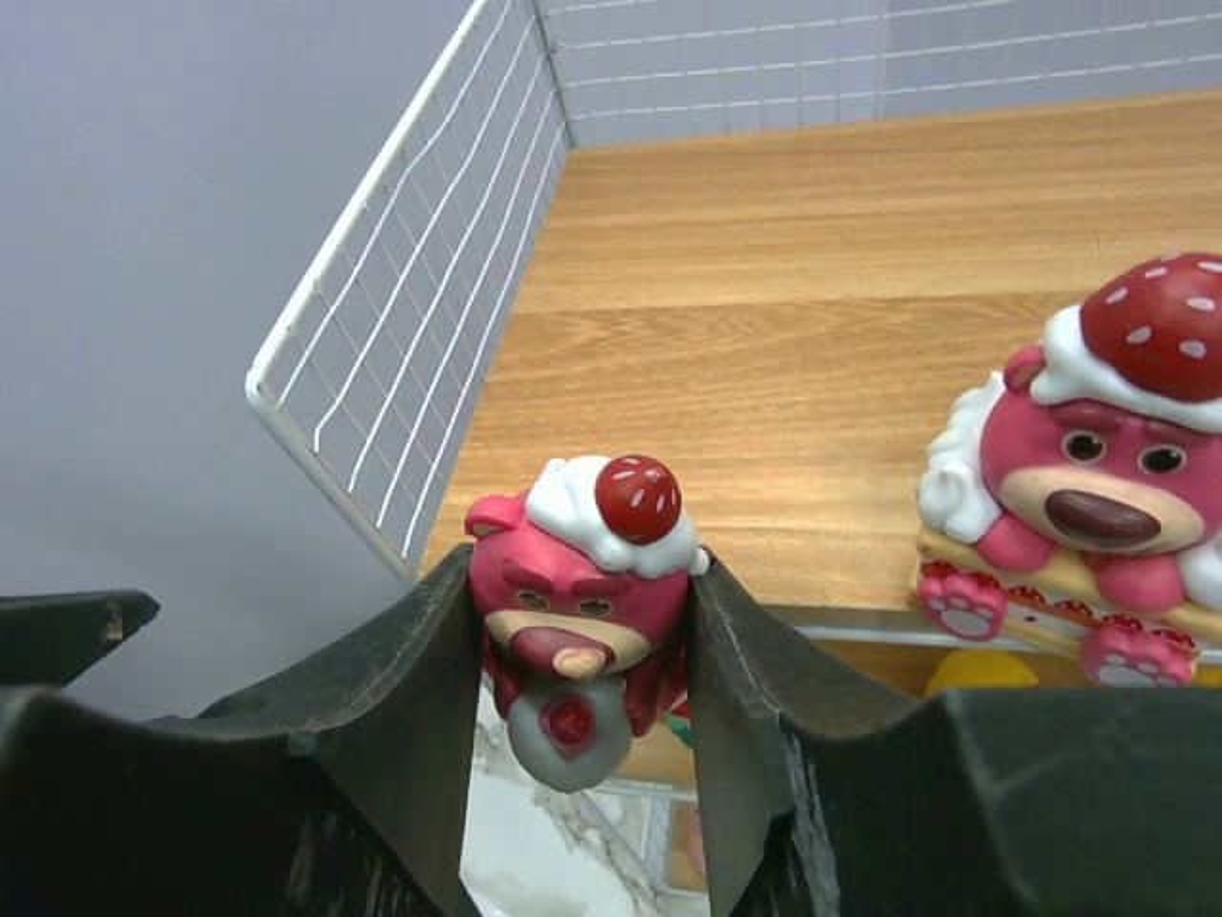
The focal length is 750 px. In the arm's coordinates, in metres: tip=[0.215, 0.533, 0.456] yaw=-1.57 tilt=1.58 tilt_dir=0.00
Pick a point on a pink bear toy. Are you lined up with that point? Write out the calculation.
Pink bear toy: pixel (587, 558)
Spot straight below the gripper: (585, 561)
Gap right in the picture ≈ 0.007 m
Gap up in the picture ≈ -0.018 m
Picture right, in the arm's axes = (cos(yaw), sin(yaw)) = (cos(-1.57), sin(-1.57)) = (0.001, -1.000)
Picture up, in the arm's axes = (-sin(yaw), cos(yaw)) = (1.000, 0.001)
Move = gap right × picture right + gap up × picture up = 0.007 × (0.001, -1.000) + (-0.018) × (1.000, 0.001) = (-0.018, -0.007) m
Goal = tip + move = (0.215, 0.533) + (-0.018, -0.007) = (0.197, 0.526) m
Length of the move = √((-0.018)² + (-0.007)²) = 0.019 m
Lined up (within 0.02 m)? 0.019 < 0.02, so yes
